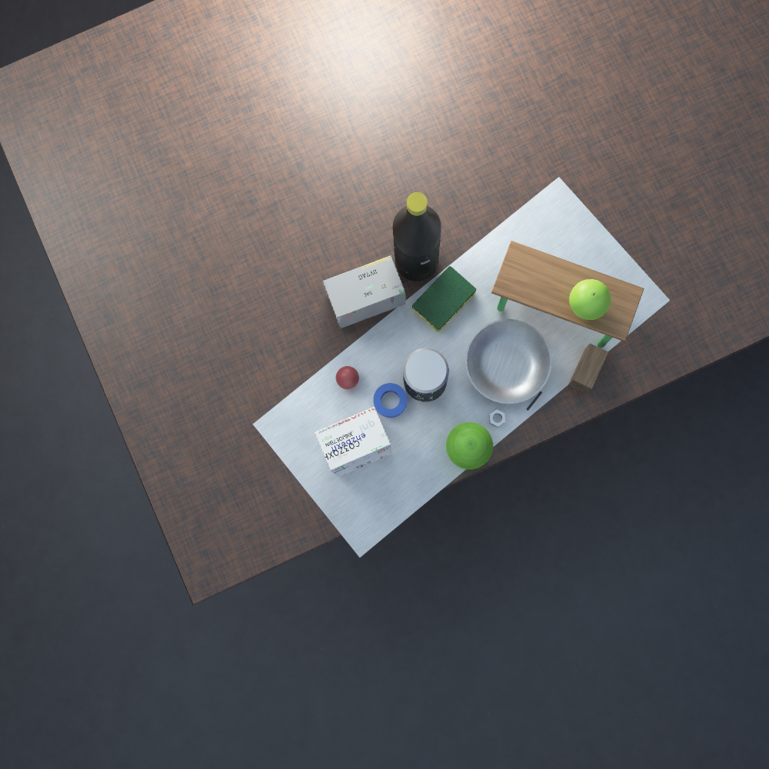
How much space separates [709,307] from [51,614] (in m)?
1.830

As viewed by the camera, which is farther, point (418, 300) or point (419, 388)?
point (418, 300)

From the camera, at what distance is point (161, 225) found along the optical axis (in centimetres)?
175.2

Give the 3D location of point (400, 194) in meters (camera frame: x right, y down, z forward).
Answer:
(0.028, -0.337, 1.747)

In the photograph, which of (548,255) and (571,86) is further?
(571,86)

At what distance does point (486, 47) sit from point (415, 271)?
0.457m

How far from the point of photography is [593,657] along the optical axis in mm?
2521

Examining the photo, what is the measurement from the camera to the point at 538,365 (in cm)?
168.0

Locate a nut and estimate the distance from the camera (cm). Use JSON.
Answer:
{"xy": [501, 414], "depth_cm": 166.8}

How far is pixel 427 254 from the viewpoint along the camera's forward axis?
1.575 meters

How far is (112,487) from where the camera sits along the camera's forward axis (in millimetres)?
2626

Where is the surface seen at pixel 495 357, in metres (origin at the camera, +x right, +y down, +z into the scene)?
(0.190, -0.045, 1.692)

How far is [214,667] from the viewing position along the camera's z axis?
2.546 m

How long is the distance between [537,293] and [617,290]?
127 mm

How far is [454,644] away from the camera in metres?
2.536

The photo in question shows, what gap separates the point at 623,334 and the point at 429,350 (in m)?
0.311

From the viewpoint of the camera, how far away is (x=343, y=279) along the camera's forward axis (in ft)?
5.376

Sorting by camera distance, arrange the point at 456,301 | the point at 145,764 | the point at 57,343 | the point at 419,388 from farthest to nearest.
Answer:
the point at 57,343, the point at 145,764, the point at 456,301, the point at 419,388

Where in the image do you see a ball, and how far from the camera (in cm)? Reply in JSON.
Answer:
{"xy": [347, 377], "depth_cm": 165.8}
